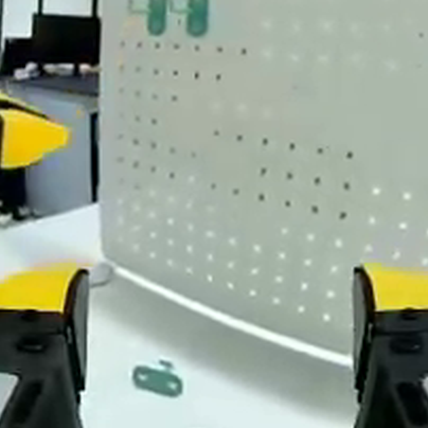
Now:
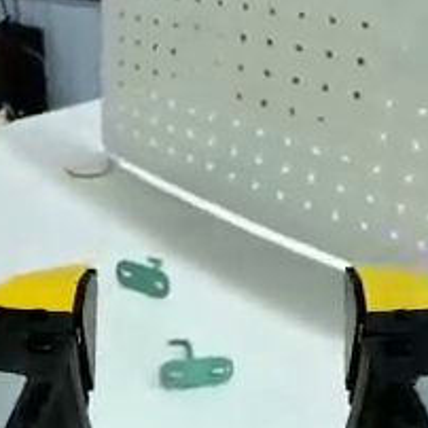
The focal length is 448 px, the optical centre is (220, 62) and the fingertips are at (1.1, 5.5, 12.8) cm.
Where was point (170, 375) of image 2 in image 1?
out of view
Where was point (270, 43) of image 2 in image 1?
[264, 166]
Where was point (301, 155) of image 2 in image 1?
[295, 266]
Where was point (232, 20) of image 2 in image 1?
[228, 146]
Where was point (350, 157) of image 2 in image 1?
[341, 251]
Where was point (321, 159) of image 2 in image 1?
[312, 267]
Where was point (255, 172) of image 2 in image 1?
[252, 282]
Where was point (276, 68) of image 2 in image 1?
[271, 186]
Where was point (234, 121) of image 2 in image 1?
[231, 237]
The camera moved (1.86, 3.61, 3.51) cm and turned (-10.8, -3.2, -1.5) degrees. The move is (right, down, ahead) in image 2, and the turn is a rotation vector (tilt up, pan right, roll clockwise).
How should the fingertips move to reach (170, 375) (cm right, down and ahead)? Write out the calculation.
Same point in image 1: out of view, so can't triangulate
Depth ≈ 21.3 cm
Right of the camera ≈ -2.9 cm
Down from the camera ≈ 18.3 cm
From the fingertips = (right, down, depth) − fingertips = (-2.9, 18.3, 21.3) − (1.1, 5.5, 12.8) = (-4.0, 12.8, 8.5) cm
Between the fingers? no
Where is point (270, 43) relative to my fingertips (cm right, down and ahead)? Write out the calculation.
Same point in image 1: (264, 166)
Lens distortion: too large to triangulate
Depth ≈ 35.6 cm
Right of the camera = (x − centre x) × depth / focal length = (270 − 220) × 35.6 / 448 = 4.0 cm
Down from the camera = (y − centre y) × depth / focal length = (43 − 62) × 35.6 / 448 = -1.5 cm
From the fingertips = (right, down, depth) − fingertips = (4.0, -1.5, 35.6) − (1.1, 5.5, 12.8) = (2.9, -7.0, 22.8) cm
Between the fingers? no
